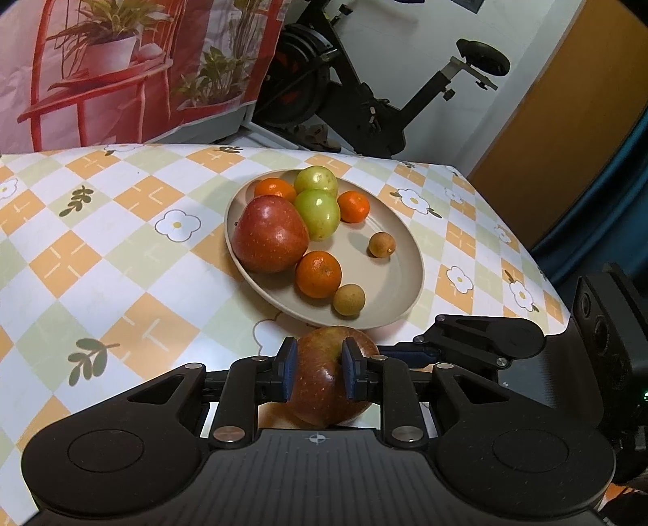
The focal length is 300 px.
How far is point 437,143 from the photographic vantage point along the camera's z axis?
50.46 inches

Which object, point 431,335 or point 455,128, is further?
point 455,128

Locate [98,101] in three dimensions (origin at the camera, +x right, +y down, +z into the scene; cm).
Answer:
(-51.9, -40.7, 48.6)

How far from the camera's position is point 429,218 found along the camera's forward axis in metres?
0.409

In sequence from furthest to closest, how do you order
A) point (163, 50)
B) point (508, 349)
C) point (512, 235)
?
point (163, 50) > point (512, 235) > point (508, 349)

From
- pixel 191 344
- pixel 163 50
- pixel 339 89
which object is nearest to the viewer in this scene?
pixel 191 344

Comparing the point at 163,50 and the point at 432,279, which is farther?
the point at 163,50

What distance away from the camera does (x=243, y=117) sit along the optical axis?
3.867 ft

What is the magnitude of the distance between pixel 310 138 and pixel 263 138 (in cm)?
23.2

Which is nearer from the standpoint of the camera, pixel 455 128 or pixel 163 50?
pixel 163 50

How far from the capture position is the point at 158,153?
1.022 feet

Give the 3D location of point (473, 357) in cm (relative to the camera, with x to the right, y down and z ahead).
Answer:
(10.1, 5.5, 17.4)

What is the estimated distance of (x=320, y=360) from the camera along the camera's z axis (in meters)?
0.158

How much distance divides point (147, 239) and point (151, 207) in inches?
1.68

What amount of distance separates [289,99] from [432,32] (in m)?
0.725

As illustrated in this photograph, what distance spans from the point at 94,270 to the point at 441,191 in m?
0.509

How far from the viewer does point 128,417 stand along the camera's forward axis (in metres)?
0.056

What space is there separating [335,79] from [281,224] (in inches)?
46.01

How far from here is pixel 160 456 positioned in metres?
0.046

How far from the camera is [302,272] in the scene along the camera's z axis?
235 millimetres

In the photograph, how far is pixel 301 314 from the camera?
0.781 ft

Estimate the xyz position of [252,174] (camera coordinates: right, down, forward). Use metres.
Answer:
(-0.077, -0.116, 0.337)

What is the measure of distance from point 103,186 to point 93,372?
0.199 meters
